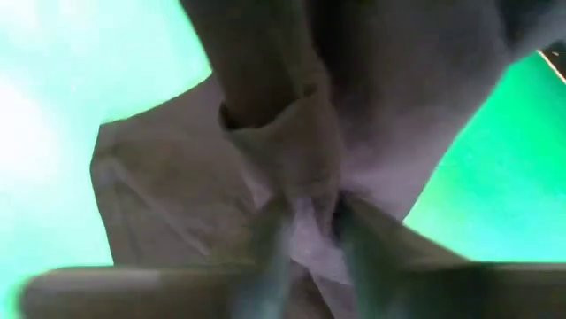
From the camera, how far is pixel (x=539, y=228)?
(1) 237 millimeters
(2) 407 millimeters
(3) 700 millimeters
(1)
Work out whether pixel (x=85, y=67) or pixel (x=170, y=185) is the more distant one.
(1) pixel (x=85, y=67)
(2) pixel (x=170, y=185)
(1)
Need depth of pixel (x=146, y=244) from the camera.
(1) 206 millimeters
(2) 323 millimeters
(1)
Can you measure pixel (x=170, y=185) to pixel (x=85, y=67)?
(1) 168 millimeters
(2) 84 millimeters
(1)
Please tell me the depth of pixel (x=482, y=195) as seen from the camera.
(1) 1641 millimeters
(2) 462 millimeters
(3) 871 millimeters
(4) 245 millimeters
(4)
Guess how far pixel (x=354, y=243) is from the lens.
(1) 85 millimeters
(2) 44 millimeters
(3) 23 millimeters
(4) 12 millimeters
(1)
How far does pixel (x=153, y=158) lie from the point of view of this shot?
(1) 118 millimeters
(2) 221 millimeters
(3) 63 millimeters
(2)
